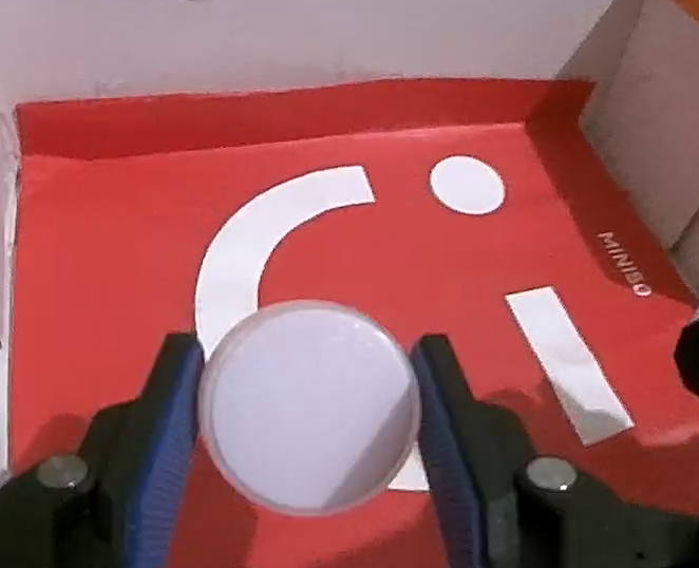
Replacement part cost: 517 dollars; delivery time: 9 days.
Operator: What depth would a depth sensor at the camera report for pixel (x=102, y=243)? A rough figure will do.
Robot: Maybe 213 mm.
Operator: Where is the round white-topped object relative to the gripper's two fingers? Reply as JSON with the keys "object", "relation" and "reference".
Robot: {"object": "round white-topped object", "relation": "between", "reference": "the gripper's two fingers"}
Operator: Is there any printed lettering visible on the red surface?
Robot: Yes, there is small lettering printed on the red surface.
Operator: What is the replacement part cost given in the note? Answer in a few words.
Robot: 517 dollars
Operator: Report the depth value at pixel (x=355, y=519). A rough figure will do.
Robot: Approximately 170 mm.
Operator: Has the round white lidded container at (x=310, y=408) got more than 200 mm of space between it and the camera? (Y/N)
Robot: N
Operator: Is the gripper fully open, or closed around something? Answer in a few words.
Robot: Closed around something
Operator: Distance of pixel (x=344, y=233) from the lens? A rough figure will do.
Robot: I'd say 237 mm.
